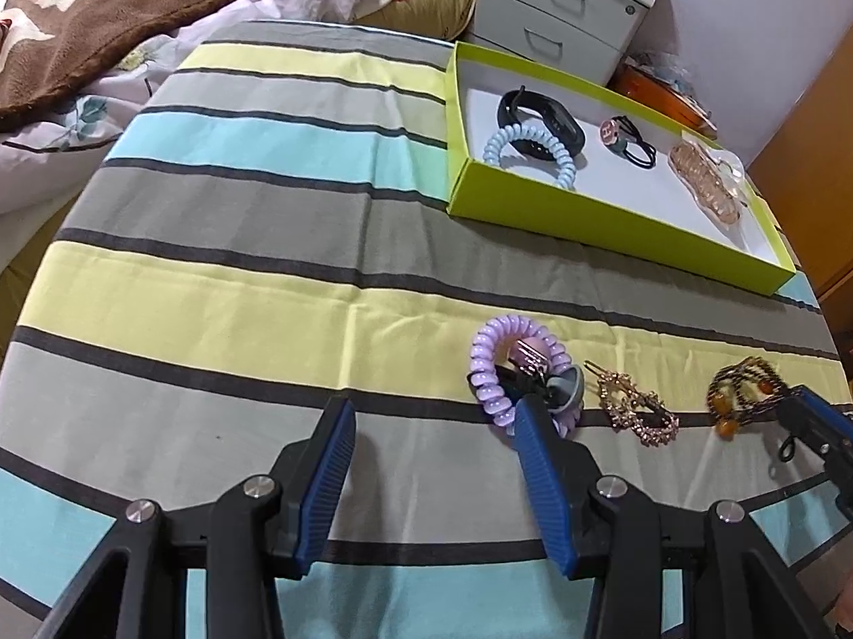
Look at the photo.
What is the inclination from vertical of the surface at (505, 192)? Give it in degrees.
2
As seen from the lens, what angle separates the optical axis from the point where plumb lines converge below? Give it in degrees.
33
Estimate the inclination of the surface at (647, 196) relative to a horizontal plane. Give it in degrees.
1
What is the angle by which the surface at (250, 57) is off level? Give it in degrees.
0
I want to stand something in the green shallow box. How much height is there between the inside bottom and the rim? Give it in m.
0.03
